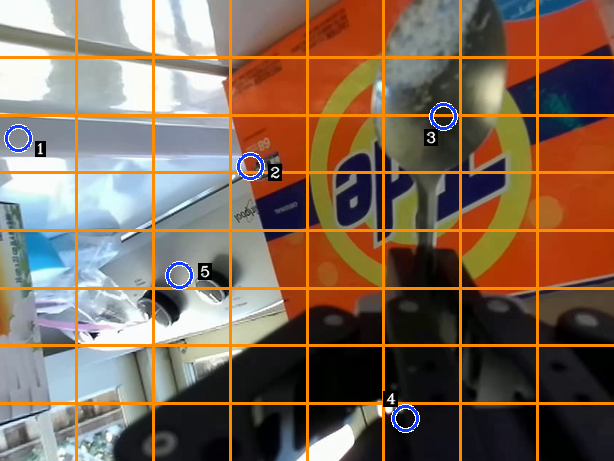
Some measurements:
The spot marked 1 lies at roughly 15.2 in from the camera.
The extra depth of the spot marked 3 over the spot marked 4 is 2.4 in.
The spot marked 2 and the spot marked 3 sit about 8.9 in from each other.
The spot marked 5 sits 31.5 in from the camera.
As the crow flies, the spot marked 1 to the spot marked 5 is 17.2 in.
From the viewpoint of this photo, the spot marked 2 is 14.0 in away.
